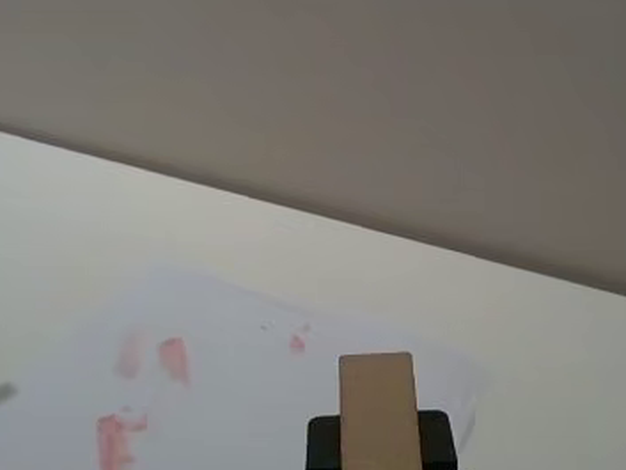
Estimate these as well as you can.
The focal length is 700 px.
> depth from camera for the stamp at (x=380, y=453)
Report lengths in centimetres. Roughly is fine. Digits only.
15
> need distance pixel (x=55, y=211) to pixel (x=346, y=297)
Report lengths in centimetres. Roughly is fine. Digits only.
20
> Which one's nearer, pixel (x=417, y=449) or pixel (x=275, y=25)?
pixel (x=417, y=449)
